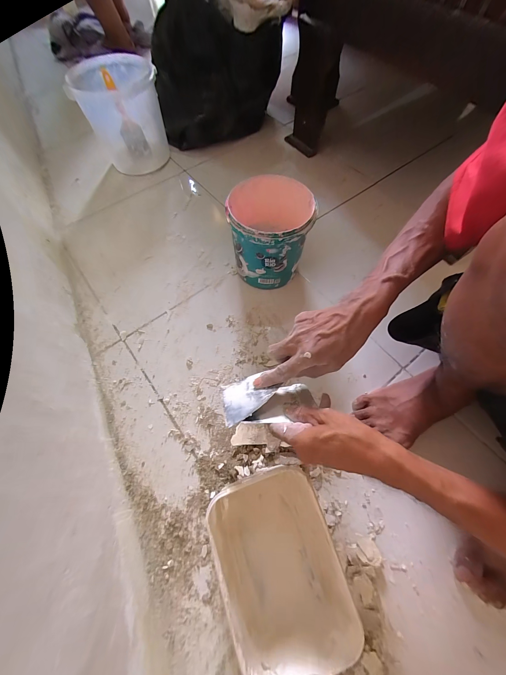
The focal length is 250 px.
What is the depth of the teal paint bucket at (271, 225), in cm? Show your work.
Endpoints: (271, 175), (271, 289)
Physical size ~ 23.1 cm
Size in the image = 289 - 175 = 114 px
Depth = focal length * physical size / size in the image = 250 * 23.1 / 114 = 50.7 cm
